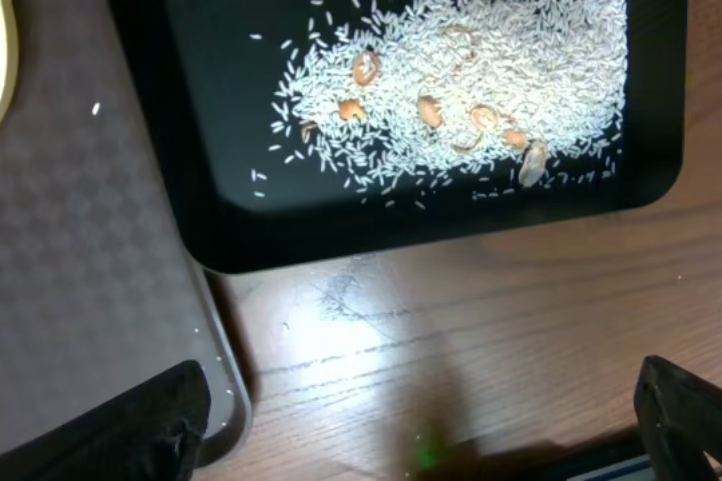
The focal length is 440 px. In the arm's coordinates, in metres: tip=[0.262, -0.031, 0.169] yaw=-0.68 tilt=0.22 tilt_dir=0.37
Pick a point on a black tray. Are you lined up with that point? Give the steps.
Black tray: pixel (195, 59)
Spot straight below the gripper: (382, 229)
Error right in the picture ≈ -0.099 m
Error up in the picture ≈ 0.096 m
Picture right, in the arm's axes = (cos(yaw), sin(yaw)) = (cos(-0.68), sin(-0.68)) = (0.778, -0.629)
Picture up, in the arm's axes = (-sin(yaw), cos(yaw)) = (0.629, 0.778)
Move = error right · picture right + error up · picture up = -0.099 · (0.778, -0.629) + 0.096 · (0.629, 0.778) = (-0.017, 0.137) m
Target = tip + move = (0.262, -0.031) + (-0.017, 0.137) = (0.245, 0.106) m
Length of the move = √((-0.017)² + 0.137²) = 0.138 m
Lined up (within 0.02 m)? 0.138 ≥ 0.02, so no
